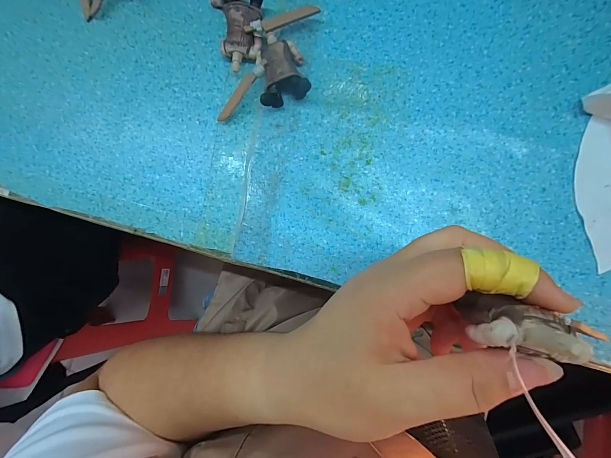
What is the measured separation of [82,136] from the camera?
0.857 feet

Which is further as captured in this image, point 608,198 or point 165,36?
point 165,36

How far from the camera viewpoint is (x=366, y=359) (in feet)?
0.381

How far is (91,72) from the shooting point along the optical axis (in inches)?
10.32

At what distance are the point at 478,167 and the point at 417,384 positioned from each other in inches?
6.40

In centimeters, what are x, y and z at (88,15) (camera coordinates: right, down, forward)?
(-19.6, -19.4, 26.2)

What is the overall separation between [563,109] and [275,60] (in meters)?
0.207

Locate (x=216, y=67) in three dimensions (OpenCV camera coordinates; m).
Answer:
(-0.075, -0.136, 0.244)

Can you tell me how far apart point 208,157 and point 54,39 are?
0.192 meters

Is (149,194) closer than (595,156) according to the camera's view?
No

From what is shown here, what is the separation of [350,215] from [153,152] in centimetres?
17.7

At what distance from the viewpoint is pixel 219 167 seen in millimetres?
240

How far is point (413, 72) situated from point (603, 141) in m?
0.133

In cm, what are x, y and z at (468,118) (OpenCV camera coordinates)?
(11.9, -8.1, 20.9)

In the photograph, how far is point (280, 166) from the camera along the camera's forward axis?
231 millimetres

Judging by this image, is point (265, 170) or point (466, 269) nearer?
point (466, 269)

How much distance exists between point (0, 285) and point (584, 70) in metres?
0.681

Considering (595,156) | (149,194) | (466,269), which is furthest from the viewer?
(149,194)

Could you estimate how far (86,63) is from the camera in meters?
0.264

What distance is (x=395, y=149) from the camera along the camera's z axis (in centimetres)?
21.7

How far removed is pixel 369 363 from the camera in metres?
0.116

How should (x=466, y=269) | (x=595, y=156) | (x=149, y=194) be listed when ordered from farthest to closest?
(x=149, y=194) > (x=595, y=156) > (x=466, y=269)

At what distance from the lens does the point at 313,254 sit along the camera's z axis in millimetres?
223
